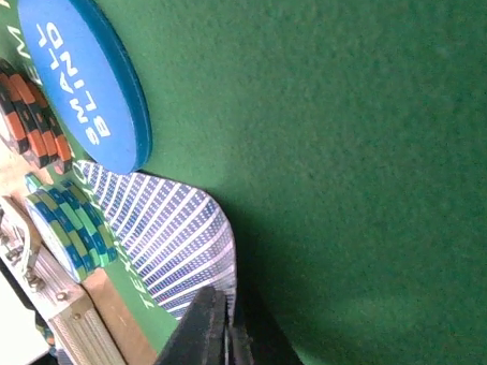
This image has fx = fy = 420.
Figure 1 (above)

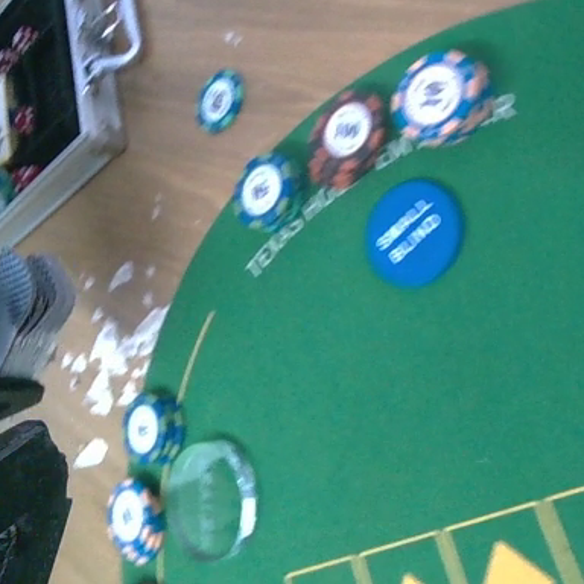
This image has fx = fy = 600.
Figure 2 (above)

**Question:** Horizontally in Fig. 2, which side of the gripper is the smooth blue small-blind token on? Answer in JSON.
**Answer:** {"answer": "right"}

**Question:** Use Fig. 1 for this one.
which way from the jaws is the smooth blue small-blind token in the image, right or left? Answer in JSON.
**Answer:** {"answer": "left"}

